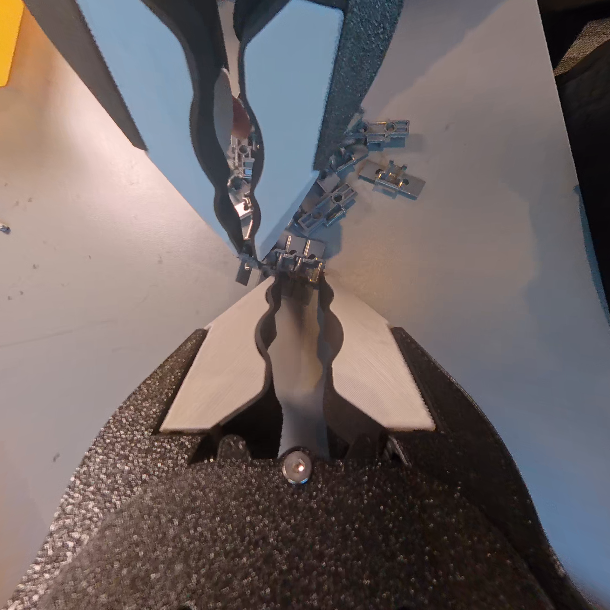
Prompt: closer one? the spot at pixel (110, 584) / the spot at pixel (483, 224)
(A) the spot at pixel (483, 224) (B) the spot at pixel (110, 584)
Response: B

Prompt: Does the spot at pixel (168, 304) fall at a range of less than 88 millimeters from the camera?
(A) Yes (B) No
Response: B

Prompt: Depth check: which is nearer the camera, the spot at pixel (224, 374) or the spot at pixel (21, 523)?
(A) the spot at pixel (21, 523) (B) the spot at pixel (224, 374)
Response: B

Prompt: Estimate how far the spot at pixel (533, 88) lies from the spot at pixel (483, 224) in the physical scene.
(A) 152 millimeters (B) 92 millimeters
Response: B

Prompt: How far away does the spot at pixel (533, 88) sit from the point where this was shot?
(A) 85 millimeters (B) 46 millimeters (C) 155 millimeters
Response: C

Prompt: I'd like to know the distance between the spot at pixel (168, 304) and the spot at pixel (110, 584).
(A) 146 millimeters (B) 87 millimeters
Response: A

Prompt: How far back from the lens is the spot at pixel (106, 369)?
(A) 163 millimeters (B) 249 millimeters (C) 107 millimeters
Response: A

